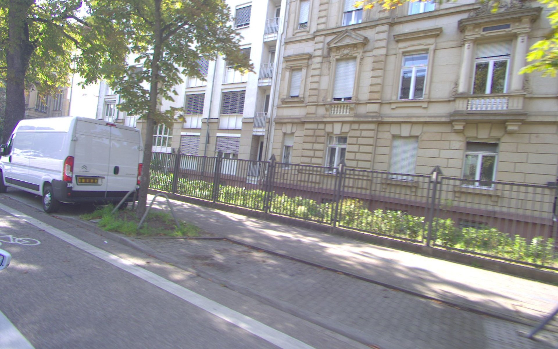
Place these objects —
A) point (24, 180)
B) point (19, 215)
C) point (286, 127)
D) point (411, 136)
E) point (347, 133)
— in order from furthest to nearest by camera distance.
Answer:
1. point (286, 127)
2. point (347, 133)
3. point (411, 136)
4. point (24, 180)
5. point (19, 215)

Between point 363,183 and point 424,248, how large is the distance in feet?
22.6

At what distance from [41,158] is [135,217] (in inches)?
130

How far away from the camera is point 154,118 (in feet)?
22.6

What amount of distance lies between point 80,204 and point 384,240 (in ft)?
27.4

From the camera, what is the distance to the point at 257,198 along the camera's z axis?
35.7 ft

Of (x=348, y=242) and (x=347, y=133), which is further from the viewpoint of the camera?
(x=347, y=133)

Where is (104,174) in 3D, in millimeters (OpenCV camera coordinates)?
(-4745, -202, 7750)

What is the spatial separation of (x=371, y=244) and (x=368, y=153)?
7.08m

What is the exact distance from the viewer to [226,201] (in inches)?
458

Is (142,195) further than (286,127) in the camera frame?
No

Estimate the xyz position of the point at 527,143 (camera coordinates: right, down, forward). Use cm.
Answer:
(944, -142, 1096)

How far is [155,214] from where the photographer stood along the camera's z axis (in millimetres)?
7699

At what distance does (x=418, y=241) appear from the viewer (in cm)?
878

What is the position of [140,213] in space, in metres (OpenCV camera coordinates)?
(-3.43, 0.73, 7.05)

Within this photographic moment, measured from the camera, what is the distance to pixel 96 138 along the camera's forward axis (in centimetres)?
753

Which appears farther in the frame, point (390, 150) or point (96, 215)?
point (390, 150)

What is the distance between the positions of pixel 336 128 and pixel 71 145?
11.4m

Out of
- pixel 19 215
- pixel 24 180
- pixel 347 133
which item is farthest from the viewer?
pixel 347 133

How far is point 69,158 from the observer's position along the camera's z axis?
6.97m

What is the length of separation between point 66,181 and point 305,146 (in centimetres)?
1113

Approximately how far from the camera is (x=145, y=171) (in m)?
7.07

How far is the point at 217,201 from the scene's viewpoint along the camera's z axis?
11318 mm
